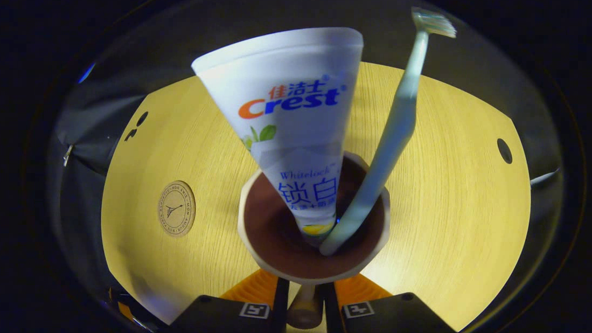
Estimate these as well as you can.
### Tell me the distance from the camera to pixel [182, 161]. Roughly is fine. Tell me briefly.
Around 226 mm.

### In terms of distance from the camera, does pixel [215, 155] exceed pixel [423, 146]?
Yes

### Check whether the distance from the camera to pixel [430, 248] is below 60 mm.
No

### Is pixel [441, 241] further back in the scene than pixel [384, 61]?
No

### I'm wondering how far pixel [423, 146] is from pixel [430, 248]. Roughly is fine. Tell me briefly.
It comes to 133 mm.

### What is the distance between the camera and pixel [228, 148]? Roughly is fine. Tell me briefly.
The depth is 213 mm.

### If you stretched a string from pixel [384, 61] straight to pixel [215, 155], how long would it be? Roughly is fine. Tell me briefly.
Around 323 mm.

